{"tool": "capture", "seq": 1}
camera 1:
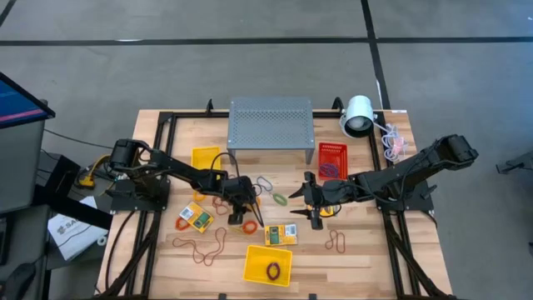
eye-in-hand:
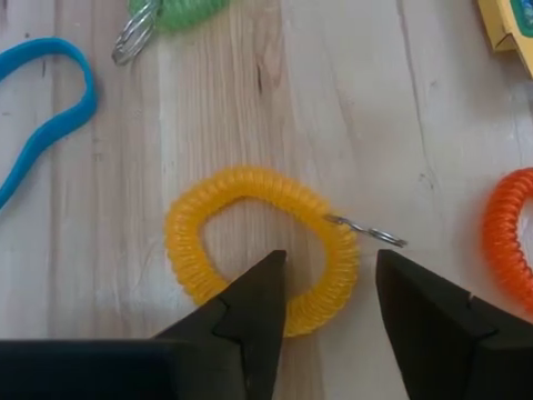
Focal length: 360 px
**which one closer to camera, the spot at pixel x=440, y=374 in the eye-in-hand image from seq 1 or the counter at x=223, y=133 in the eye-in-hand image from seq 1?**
the spot at pixel x=440, y=374 in the eye-in-hand image from seq 1

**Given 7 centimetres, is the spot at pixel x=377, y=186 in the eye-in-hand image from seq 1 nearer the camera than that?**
no

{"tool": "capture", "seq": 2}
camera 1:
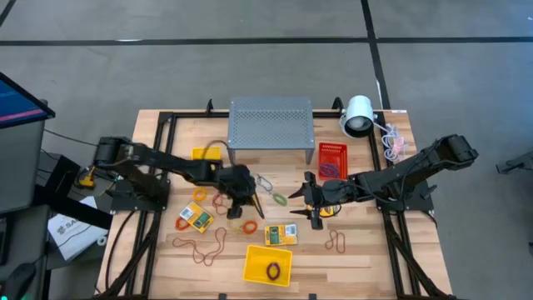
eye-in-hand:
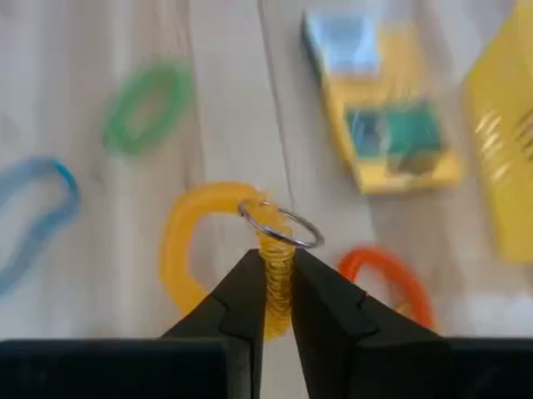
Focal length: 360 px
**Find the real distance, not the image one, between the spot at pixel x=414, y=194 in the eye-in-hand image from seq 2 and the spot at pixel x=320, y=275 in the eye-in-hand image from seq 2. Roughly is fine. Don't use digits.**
fifteen centimetres

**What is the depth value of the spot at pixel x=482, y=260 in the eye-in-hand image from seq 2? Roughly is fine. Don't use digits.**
twenty-one centimetres

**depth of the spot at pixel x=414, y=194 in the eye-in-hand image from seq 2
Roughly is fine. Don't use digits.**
twenty-one centimetres

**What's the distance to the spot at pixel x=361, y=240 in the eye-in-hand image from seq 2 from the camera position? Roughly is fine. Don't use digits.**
twenty centimetres

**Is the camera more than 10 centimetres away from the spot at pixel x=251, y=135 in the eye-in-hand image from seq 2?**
yes

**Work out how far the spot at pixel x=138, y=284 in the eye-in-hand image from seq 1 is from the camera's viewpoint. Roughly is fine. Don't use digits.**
eleven centimetres

